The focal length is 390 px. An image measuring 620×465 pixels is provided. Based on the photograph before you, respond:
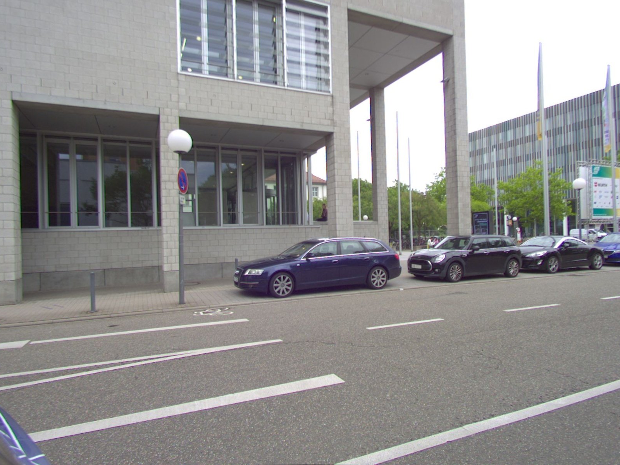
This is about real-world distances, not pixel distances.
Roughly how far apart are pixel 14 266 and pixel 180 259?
3786mm

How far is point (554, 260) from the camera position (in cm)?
1406

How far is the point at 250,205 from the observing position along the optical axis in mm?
15716

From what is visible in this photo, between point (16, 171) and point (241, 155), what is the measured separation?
23.0 ft

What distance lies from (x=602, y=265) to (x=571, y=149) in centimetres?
7921

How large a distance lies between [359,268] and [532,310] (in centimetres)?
422

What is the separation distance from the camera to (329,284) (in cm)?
1010

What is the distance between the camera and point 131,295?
11.3 m

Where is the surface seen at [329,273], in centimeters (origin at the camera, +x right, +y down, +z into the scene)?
(52, 105, 1006)

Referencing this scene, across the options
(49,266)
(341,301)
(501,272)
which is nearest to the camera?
(341,301)

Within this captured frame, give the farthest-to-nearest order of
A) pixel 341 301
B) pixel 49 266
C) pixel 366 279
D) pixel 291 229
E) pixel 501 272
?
1. pixel 291 229
2. pixel 501 272
3. pixel 49 266
4. pixel 366 279
5. pixel 341 301

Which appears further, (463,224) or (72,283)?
(463,224)

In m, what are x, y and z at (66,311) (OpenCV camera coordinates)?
(-5.60, 1.77, 8.93)

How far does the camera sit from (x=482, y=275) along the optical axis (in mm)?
12396

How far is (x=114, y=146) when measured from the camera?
12936mm

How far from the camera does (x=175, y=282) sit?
1060 cm

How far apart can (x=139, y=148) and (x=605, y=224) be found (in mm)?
24814

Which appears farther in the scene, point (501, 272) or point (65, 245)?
point (501, 272)

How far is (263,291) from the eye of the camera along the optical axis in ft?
30.7

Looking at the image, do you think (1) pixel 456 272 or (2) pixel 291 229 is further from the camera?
(2) pixel 291 229

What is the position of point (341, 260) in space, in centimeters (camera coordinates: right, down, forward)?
(86, 72, 1037)

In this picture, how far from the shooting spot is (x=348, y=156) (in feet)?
42.6

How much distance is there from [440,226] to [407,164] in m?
9.92
